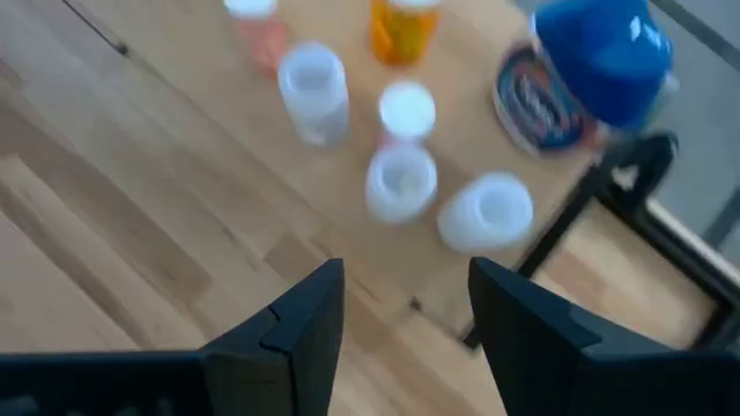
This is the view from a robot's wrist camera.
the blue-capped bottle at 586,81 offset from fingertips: right: 81mm, up: 51mm, forward: 75mm
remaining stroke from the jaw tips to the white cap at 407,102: 85mm
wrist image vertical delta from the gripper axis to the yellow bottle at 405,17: up: 81mm
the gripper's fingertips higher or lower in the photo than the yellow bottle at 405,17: lower
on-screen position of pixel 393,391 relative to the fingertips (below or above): below
